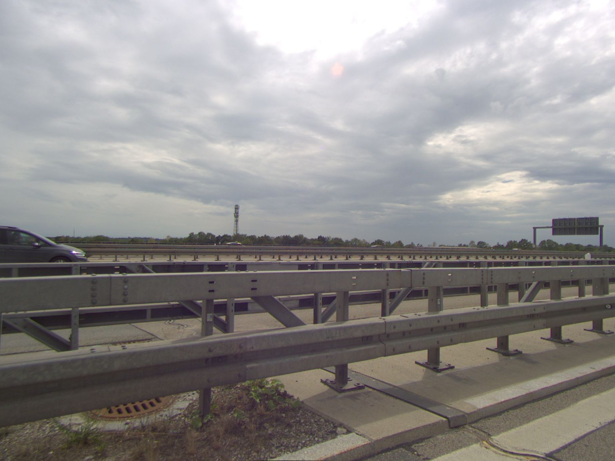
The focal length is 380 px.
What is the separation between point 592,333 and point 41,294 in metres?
10.7

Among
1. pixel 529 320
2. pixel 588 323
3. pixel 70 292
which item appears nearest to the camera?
pixel 529 320

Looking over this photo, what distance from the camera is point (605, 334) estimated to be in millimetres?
6039

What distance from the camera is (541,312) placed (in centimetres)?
485

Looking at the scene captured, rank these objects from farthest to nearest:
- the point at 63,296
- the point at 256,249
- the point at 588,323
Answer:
the point at 256,249
the point at 63,296
the point at 588,323

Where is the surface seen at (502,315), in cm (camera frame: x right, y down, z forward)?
(221, 94, 440)

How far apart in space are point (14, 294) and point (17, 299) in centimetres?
66

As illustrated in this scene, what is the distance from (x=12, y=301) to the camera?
7.54 m

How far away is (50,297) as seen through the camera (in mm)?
8169

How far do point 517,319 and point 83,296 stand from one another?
28.5 ft

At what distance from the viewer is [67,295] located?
850 centimetres

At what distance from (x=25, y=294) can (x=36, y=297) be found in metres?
0.55

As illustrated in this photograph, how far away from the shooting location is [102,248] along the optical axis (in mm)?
17992

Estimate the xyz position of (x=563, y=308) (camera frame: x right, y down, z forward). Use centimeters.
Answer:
(340, 100, 519)

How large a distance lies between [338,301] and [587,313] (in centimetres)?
346

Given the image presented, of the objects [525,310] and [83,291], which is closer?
[525,310]

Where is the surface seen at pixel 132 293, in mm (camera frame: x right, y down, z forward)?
(-4277, 1481, 9014)

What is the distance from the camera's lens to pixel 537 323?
15.4ft

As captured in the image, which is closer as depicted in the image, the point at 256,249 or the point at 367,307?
the point at 367,307

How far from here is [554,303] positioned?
16.4 ft

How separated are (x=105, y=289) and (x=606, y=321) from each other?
10787mm

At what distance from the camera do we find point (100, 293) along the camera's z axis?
29.5 feet

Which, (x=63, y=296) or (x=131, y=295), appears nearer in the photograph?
(x=63, y=296)
